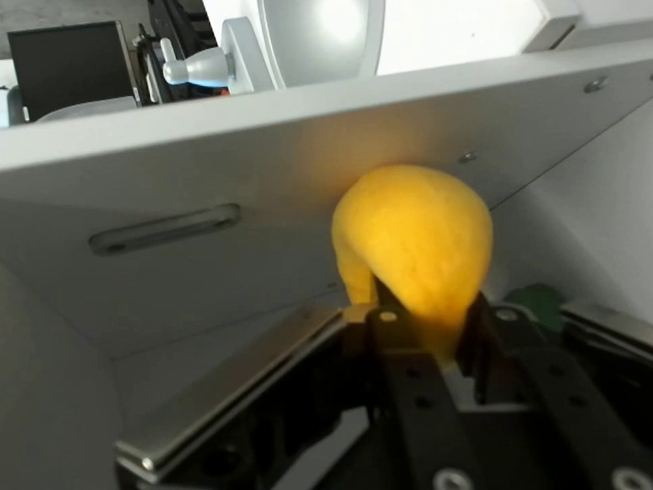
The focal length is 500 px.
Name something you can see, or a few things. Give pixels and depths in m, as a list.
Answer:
- round yellow cushion [416, 225]: 0.142 m
- side wall [281, 184]: 0.153 m

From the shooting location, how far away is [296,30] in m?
0.31

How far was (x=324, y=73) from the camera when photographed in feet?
0.96

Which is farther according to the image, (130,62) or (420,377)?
(130,62)

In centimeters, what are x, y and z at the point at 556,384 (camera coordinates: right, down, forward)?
(4.4, 2.7, 9.5)

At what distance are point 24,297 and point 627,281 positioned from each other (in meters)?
0.24

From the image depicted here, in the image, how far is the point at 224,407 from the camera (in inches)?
3.62

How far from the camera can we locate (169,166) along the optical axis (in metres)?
0.12

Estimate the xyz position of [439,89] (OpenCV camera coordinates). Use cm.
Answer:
(3.1, -4.2, 13.5)

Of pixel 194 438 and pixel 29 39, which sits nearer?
pixel 194 438

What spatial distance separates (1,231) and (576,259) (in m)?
0.24

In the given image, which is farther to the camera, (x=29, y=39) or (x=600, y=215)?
(x=29, y=39)

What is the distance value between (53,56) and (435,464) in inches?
85.58

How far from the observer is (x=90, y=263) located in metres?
0.15

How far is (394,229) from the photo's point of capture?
143 millimetres

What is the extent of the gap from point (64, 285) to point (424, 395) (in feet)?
0.40

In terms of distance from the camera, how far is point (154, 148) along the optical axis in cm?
11.5

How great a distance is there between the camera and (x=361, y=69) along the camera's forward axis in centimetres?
23.8
